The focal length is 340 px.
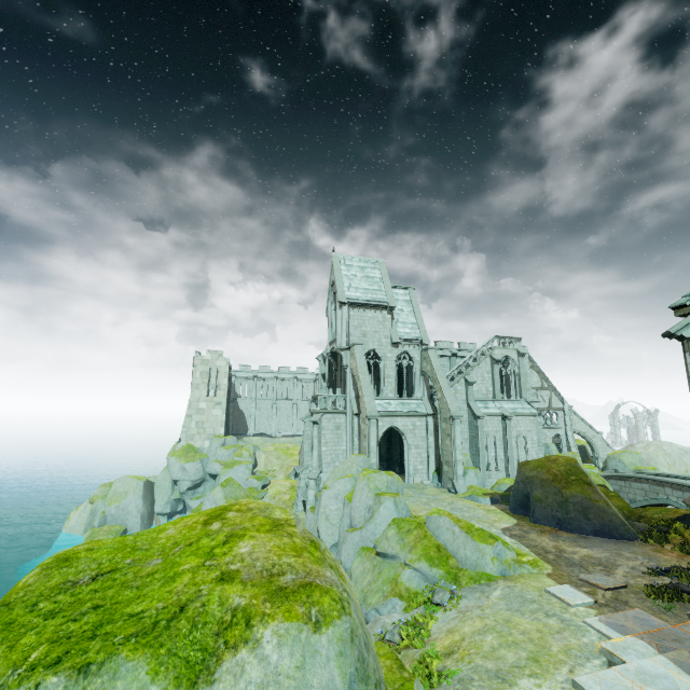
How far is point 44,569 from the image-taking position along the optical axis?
7.27ft

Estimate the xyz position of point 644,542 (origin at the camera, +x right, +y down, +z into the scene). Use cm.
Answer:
(1409, 932, 1625)

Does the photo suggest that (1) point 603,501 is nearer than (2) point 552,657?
No

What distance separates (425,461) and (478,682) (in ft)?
74.7

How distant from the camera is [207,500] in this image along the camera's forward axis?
2939 cm

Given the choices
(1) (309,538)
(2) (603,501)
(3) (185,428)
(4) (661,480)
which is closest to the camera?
(1) (309,538)

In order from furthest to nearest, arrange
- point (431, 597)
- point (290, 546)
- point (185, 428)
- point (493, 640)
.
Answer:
point (185, 428) > point (431, 597) > point (493, 640) > point (290, 546)

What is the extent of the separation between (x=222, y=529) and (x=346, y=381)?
27.8 meters

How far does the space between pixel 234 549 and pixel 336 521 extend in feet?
72.7

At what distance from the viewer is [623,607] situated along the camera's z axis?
1073 cm

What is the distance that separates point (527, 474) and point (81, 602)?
23921 millimetres

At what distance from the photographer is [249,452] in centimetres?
4512

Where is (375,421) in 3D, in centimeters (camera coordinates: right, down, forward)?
(222, 550, 2495)

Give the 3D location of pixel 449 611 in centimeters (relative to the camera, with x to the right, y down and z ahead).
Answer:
(333, 853, 1103)

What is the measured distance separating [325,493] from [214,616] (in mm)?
23077

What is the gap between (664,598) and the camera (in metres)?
11.0

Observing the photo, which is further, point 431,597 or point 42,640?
point 431,597

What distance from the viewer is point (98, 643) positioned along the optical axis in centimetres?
166

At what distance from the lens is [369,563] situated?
54.6ft

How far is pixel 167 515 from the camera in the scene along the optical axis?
1665 inches

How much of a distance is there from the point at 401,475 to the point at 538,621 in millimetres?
22830

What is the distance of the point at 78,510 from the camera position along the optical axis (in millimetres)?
39656

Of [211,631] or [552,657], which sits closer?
[211,631]
